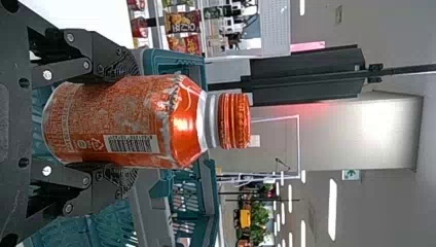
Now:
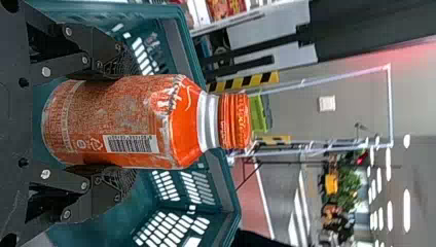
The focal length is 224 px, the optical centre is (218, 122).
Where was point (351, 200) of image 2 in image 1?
[261, 233]
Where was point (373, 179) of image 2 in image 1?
[278, 213]
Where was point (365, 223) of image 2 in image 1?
out of view
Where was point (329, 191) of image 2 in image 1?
[243, 226]
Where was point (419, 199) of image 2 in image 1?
[312, 229]
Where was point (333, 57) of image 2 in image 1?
[264, 104]
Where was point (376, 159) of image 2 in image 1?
[281, 193]
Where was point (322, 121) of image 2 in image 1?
[249, 156]
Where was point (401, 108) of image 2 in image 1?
[304, 149]
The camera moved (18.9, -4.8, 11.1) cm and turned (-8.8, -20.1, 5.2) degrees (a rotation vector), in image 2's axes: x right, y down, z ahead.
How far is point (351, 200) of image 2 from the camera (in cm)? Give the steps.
Same point in image 1: (261, 233)
Lens distortion: small
With the camera's turn undone = (261, 233) rotated by (8.8, 20.1, -5.2) degrees = (356, 197)
Shift in x = 356 − 351 = 5 px, too small to triangulate
Estimated depth ≈ 557.8 cm
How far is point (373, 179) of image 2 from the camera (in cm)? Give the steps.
Same point in image 1: (278, 213)
Lens distortion: small
With the camera's turn undone = (278, 213) rotated by (8.8, 20.1, -5.2) degrees = (377, 177)
Shift in x = 377 − 373 = 4 px, too small to triangulate
Estimated depth ≈ 532.3 cm
